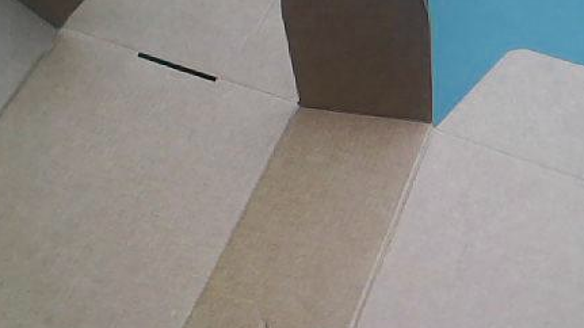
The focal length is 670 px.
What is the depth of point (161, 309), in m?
0.406
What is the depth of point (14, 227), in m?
0.448
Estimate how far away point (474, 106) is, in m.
0.487
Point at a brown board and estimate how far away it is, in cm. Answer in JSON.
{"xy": [359, 38], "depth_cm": 42.3}
